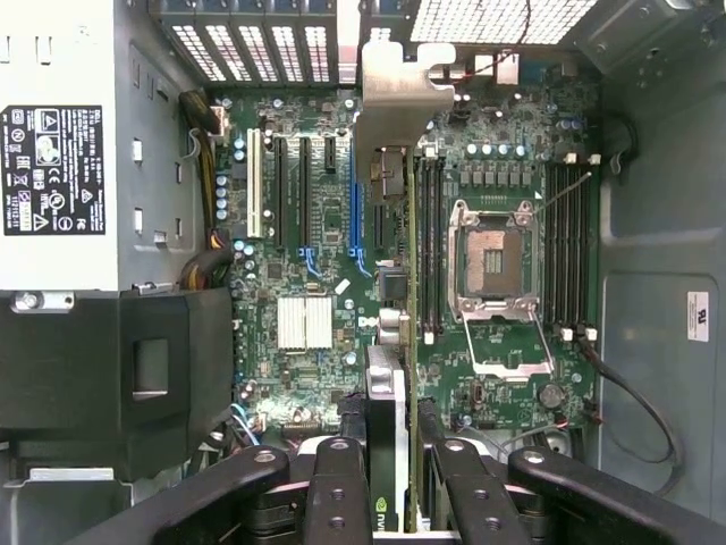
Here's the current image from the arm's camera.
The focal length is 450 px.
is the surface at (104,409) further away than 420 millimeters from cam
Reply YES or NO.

NO

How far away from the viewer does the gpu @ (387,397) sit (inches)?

5.1 inches

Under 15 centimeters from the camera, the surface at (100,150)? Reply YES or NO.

NO

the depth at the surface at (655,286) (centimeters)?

31.3 centimeters

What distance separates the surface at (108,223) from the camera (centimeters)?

22.3 centimeters

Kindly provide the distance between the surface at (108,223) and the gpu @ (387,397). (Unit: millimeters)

175 millimeters

